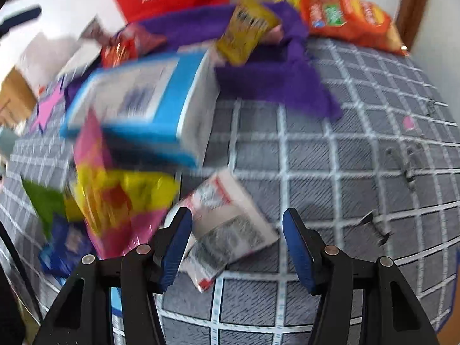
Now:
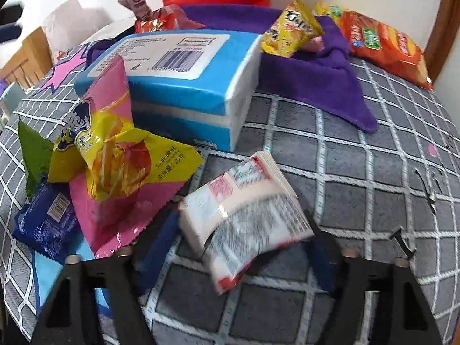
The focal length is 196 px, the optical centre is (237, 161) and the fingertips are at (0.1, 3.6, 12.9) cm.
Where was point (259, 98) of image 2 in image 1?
[221, 110]
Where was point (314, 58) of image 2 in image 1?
[273, 51]
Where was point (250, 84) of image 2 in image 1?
[205, 105]
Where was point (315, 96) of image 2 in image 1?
[274, 96]
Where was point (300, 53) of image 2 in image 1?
[260, 48]
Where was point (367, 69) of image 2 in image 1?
[333, 49]
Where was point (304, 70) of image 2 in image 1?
[259, 74]
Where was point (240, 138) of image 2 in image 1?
[207, 152]
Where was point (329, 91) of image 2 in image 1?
[287, 88]
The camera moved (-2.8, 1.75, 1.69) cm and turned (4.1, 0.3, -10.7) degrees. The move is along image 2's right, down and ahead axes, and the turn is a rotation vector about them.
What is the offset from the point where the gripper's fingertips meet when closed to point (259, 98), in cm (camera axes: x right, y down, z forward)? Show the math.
In image 1: (221, 110)
Lens distortion: small
Without the rotation = (221, 110) rotated by (-4.1, -0.3, 10.7) degrees = (229, 123)
Parallax in x = 229 - 259 = -30 px
Pixels from centre = 229 - 237 = -8 px
Depth = (focal length · move right - pixels from centre · move ahead) / parallax = (196 · (-2.8) - (-8) · 1.69) / (-30) = (-548.8 - (-13.52)) / (-30) = -535.28 / (-30) = 17.8 cm
Right of the camera ≈ 2.1 cm
Down from the camera ≈ -6.0 cm
Offset = (right, down, depth) - fingertips = (2.1, -6.0, 17.8) - (0.1, 3.6, 12.9) = (2.0, -9.6, 4.9) cm
Between the fingers? no
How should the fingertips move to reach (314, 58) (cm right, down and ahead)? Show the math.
In image 1: (273, 51)
Lens distortion: too large to triangulate
Depth ≈ 21.1 cm
Right of the camera ≈ 9.8 cm
Down from the camera ≈ -13.1 cm
Offset = (right, down, depth) - fingertips = (9.8, -13.1, 21.1) - (0.1, 3.6, 12.9) = (9.7, -16.7, 8.2) cm
Between the fingers? no
